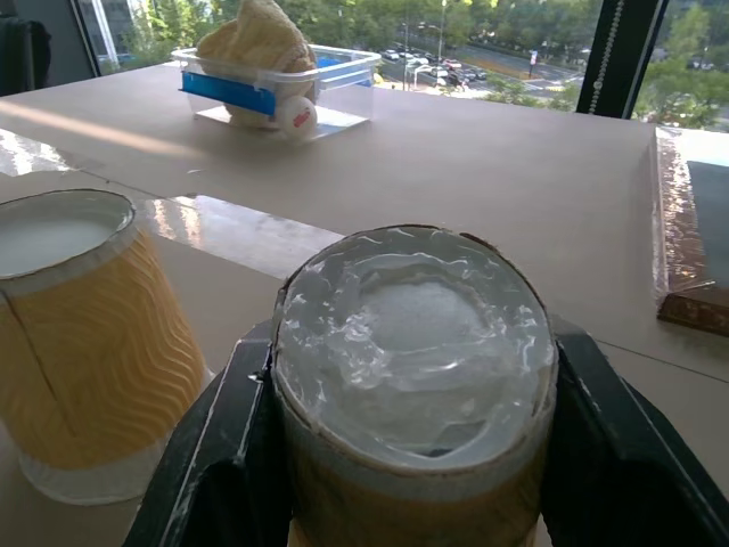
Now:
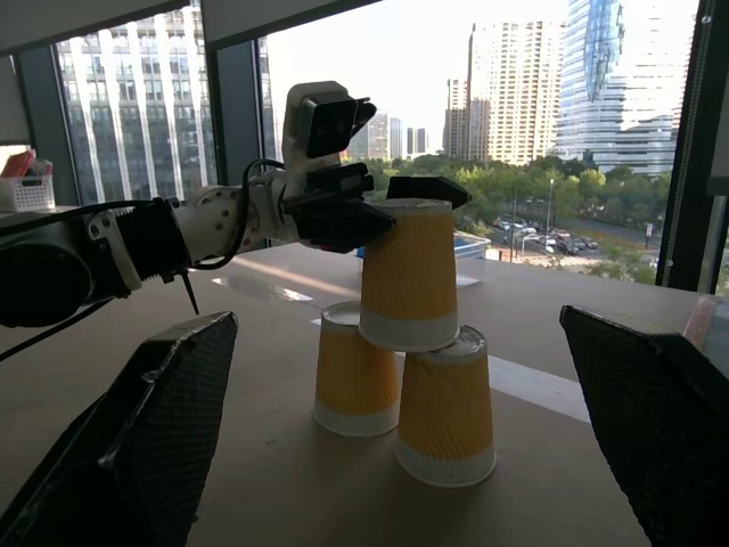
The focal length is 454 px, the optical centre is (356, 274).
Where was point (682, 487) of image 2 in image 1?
on the gripper
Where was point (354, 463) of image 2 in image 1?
out of view
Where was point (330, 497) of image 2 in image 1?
out of view
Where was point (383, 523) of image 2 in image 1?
out of view
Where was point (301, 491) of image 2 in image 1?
out of view
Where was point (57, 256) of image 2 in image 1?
out of view
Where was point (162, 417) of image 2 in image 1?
on the gripper
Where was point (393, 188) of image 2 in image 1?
out of view
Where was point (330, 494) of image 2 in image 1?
out of view
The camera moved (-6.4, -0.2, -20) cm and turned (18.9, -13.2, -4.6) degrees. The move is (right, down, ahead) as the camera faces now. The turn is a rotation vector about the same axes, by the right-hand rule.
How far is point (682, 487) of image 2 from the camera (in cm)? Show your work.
Match in image 1: it moves with the camera, so can't triangulate
Depth ~ 6.5 cm
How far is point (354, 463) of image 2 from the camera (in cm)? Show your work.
Match in image 1: out of view, so can't triangulate
Depth ~ 29.8 cm
